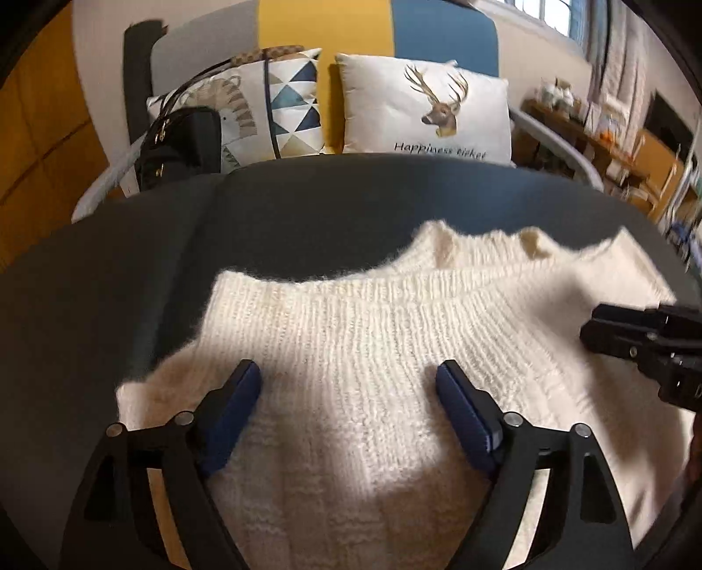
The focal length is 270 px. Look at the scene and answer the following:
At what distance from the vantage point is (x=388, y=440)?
92 millimetres

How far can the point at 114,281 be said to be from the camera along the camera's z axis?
7.47 inches

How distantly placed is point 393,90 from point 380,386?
2.238 feet

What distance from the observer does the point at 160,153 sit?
1.596 ft

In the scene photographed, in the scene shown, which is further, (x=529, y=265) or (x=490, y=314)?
(x=529, y=265)

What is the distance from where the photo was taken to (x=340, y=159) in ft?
0.932

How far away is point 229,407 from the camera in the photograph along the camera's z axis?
0.076m

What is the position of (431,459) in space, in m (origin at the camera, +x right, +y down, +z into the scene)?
(0.033, 0.064, 0.086)

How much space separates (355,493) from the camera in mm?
78

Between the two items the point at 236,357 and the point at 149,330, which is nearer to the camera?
the point at 236,357

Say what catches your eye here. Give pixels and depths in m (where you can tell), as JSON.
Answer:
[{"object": "triangle-pattern cushion", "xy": [281, 105], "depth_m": 0.517}, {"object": "black handbag", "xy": [175, 145], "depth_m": 0.467}, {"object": "cluttered shelf", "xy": [614, 136]}, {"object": "dark round table", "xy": [306, 210], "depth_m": 0.230}, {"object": "deer cushion", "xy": [425, 114], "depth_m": 0.546}, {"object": "cream knitted sweater", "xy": [377, 324], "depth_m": 0.128}]

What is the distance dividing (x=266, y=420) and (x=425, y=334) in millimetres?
81

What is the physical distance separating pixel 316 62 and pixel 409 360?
727 millimetres

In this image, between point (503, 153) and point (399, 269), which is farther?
point (503, 153)

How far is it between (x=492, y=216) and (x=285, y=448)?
25.3 centimetres

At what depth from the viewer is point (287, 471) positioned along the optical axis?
0.277 ft

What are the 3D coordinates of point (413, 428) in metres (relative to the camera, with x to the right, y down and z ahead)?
(0.027, 0.054, 0.095)

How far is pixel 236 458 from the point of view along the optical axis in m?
0.085
